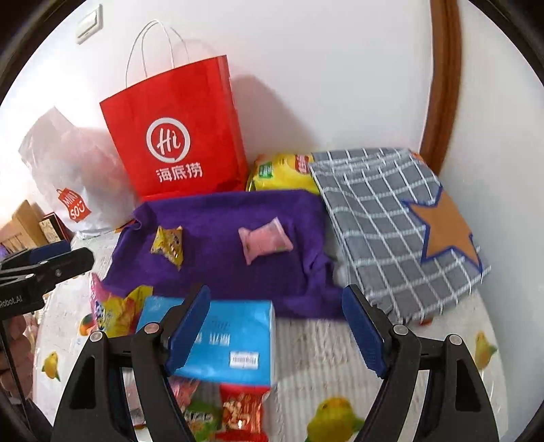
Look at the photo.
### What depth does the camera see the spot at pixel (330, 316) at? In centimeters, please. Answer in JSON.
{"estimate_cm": 23.2}

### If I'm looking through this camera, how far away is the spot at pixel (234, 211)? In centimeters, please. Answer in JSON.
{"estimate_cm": 36.9}

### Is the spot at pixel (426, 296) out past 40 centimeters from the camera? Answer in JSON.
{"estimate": false}

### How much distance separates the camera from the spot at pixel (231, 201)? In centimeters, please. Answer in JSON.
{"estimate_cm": 36.7}

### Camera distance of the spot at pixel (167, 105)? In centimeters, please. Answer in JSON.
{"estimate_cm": 24.2}

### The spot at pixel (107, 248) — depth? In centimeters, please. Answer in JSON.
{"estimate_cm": 34.1}

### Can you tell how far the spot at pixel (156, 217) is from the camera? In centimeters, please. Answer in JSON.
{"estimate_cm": 37.7}

